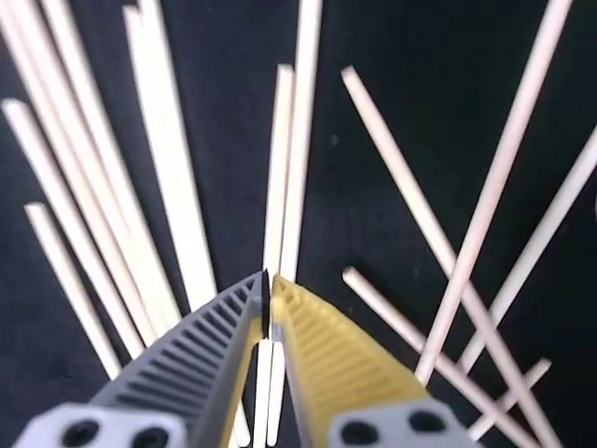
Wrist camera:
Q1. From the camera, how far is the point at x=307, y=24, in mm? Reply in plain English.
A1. Close to 127 mm.

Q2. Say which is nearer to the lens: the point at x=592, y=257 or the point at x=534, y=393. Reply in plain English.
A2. It looks like the point at x=592, y=257 is nearer.

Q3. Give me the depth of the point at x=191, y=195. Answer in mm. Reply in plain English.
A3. The point at x=191, y=195 sits about 148 mm away.

